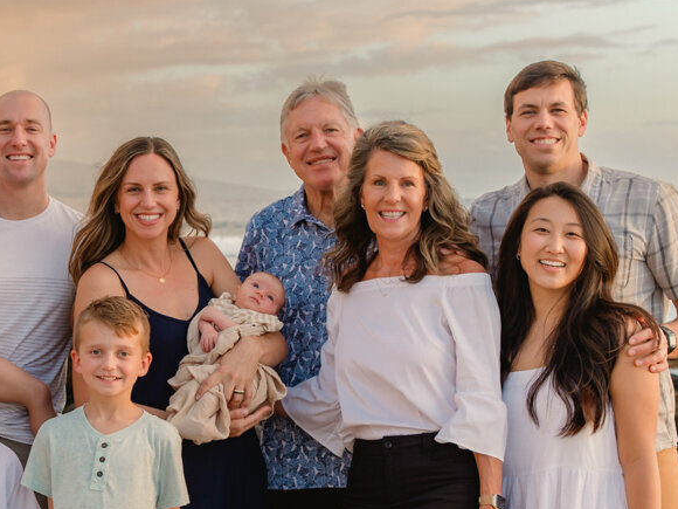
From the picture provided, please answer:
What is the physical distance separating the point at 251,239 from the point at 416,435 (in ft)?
4.13

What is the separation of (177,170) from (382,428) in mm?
1279

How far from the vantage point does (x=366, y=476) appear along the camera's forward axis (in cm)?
399

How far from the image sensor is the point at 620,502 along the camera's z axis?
4003mm

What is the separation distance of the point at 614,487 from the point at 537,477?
24 centimetres

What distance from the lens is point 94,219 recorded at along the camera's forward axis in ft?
14.5

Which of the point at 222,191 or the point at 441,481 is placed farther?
the point at 222,191

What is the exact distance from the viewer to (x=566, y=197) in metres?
4.14

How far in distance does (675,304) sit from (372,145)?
51.5 inches

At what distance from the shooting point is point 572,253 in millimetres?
4072

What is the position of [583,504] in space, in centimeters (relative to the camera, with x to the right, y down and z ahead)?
(78, 81, 397)

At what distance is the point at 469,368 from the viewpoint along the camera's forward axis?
395 cm

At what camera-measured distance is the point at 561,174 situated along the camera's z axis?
4538 millimetres

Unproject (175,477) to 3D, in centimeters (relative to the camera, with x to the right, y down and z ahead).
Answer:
(-53, 74, 390)

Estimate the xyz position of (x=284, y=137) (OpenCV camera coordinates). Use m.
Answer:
(-0.22, -0.46, 4.82)

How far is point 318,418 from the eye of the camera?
4416 millimetres

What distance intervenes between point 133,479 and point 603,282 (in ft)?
5.47

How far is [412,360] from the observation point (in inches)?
156

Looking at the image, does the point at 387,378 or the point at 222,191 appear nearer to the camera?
the point at 387,378

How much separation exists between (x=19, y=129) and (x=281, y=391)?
1407 millimetres

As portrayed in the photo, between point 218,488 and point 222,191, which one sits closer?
point 218,488
